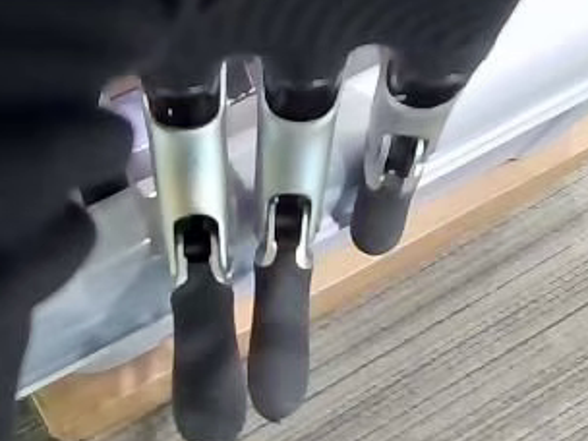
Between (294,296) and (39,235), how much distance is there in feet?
0.278

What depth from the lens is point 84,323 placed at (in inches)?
5.28

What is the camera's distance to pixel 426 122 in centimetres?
13.6

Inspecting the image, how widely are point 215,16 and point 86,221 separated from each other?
0.030 meters

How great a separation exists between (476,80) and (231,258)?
0.240 ft

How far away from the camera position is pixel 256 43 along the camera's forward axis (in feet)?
0.288

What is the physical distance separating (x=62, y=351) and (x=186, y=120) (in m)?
0.063

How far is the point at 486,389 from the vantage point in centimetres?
73.8

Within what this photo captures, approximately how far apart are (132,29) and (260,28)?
0.022 m

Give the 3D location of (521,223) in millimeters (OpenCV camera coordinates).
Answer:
(272, 9, 821)

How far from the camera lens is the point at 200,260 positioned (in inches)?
5.27

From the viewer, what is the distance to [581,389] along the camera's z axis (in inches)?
30.04

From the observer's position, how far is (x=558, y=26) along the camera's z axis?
0.161m

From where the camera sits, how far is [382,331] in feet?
2.410

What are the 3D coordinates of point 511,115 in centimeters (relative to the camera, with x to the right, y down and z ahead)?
(5.3, -2.5, 17.3)

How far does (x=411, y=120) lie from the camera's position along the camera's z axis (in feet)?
0.447

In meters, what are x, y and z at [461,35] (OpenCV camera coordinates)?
(0.022, -0.024, 0.094)

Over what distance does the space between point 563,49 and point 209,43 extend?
4.26 inches
